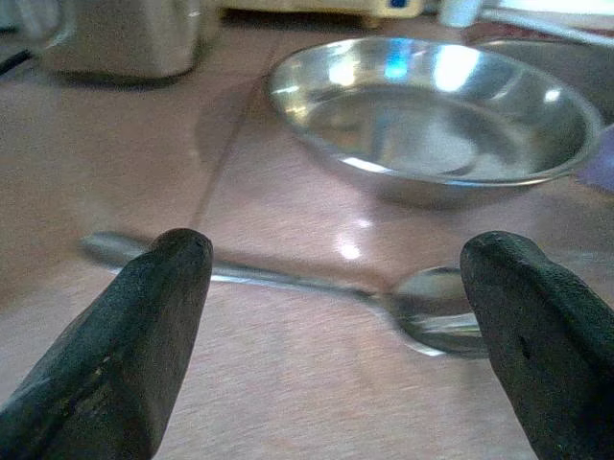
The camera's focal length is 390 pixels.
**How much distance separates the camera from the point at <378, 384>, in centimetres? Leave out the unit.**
13.3

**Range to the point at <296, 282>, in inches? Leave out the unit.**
6.3

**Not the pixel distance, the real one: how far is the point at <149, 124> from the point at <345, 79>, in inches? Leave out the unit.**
5.2

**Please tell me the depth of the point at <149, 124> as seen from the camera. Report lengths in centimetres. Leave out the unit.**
24.0

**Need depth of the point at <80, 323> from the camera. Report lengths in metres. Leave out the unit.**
0.062

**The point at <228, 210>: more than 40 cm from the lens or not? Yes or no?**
No.

